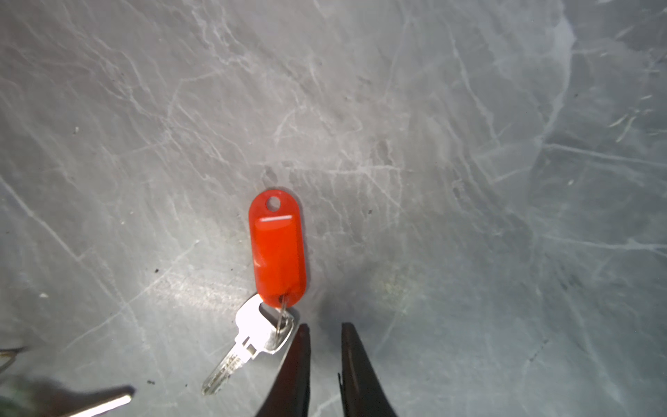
### In this gripper-camera shot, is the orange tag located at column 278, row 249 positioned more than 0.02 meters from the fingertips, measured point to point? Return a boolean.
True

### In the image, should the orange tag located at column 278, row 249 move up or down to reach the loose silver key located at column 253, row 336?
Down.

### Judging by the picture, is the loose silver key located at column 253, row 336 right of the gripper or left of it?
Left.

